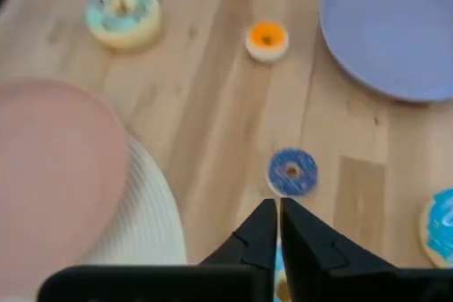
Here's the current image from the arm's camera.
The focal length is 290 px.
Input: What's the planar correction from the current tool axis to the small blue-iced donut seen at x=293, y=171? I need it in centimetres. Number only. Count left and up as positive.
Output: (-2.6, -4.2)
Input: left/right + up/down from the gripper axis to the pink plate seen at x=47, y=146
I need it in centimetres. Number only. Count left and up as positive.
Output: (20.7, -2.2)
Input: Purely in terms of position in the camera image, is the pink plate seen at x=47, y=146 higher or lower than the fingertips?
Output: higher
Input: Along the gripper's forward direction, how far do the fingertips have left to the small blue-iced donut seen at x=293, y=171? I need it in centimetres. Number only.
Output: 15.0
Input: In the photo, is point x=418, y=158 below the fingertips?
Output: no
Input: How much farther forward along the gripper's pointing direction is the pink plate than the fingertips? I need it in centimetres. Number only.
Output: 16.4
